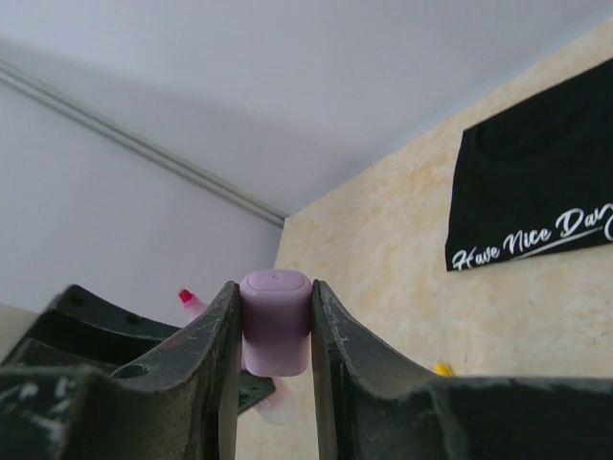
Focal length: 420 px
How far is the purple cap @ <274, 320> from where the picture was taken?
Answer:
13.3 cm
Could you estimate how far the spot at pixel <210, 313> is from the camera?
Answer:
10.7 cm
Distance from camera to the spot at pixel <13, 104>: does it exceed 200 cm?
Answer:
no
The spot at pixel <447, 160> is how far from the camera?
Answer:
62.9 cm
